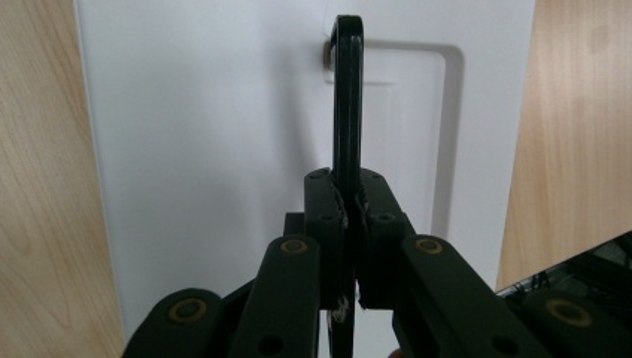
Query: Which has the larger distance to the camera, the spot at pixel (546, 206) or the black handle at (346, 96)?
Result: the spot at pixel (546, 206)
Query: What distance is the spot at pixel (570, 245) from the camera at?
Result: 27 cm
Query: I'd like to know the distance between the spot at pixel (421, 182) and the black handle at (346, 96).
Result: 14 cm
Query: what is distance of the spot at pixel (421, 182) to the camera
Result: 21 cm
Query: Is the camera more than 12 cm away from the spot at pixel (410, 312)? Return a boolean.
Result: false
Query: Pick the nearer of the spot at pixel (570, 263) and the spot at pixel (543, 251).
Result: the spot at pixel (543, 251)
Query: depth from camera for the spot at pixel (568, 126)
Result: 24 cm
